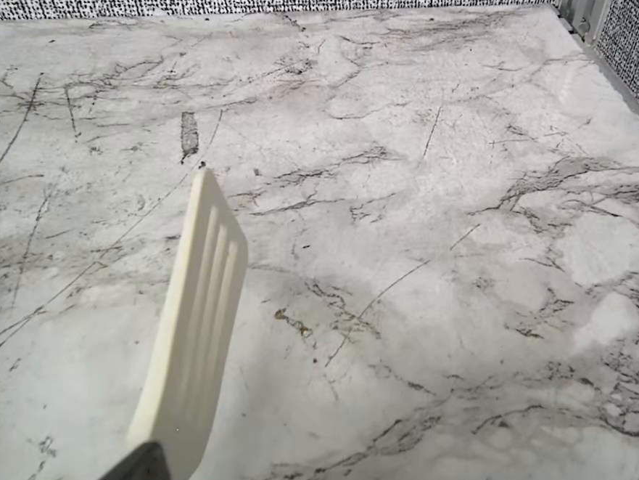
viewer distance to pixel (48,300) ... 23.7 cm.
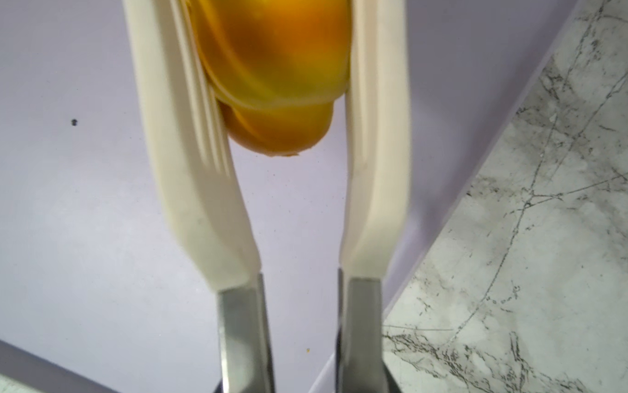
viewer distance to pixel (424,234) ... 17.3 cm.
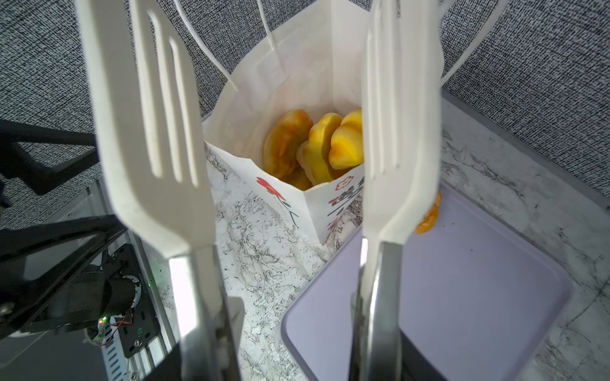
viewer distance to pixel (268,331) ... 37.3 cm.
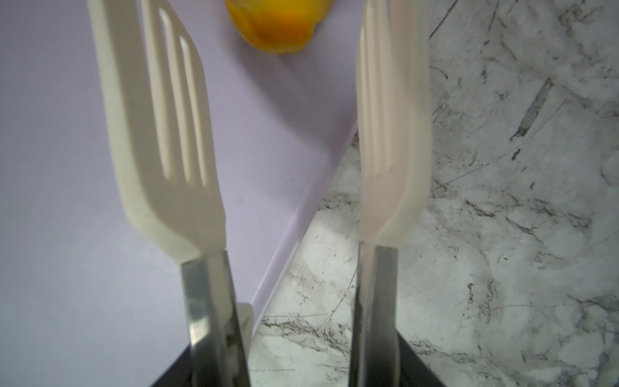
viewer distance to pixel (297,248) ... 15.3 cm.
